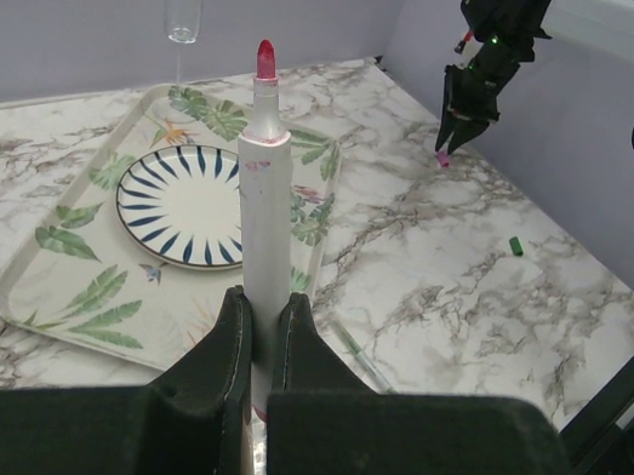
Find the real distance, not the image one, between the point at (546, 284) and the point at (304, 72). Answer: 0.551m or so.
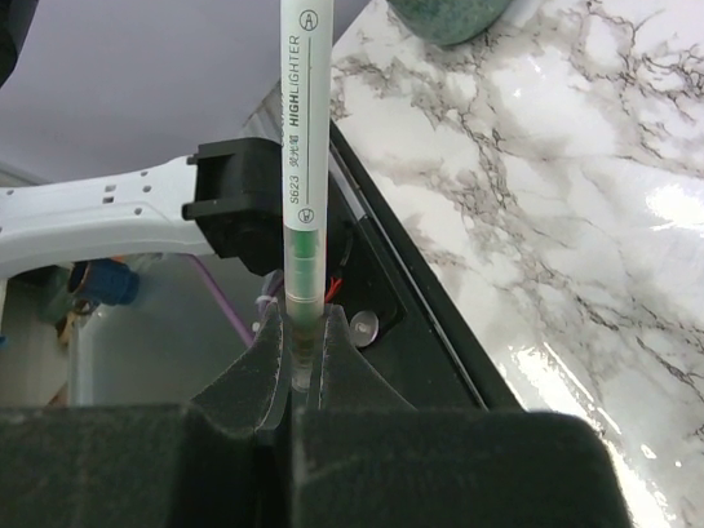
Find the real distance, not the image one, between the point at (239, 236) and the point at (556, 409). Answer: 0.231m or so.
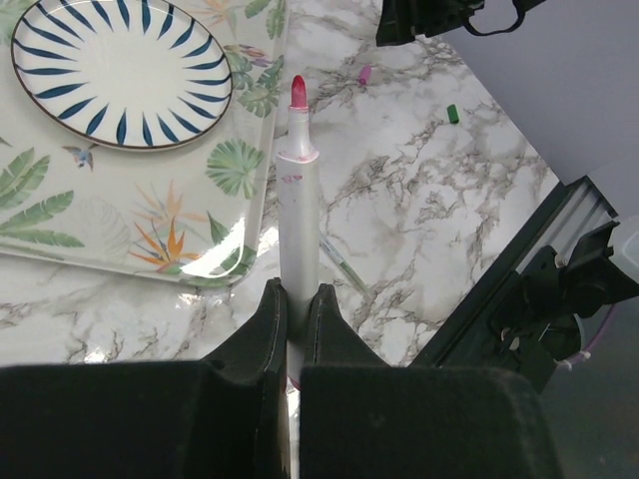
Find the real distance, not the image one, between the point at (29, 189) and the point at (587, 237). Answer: 0.596m or so.
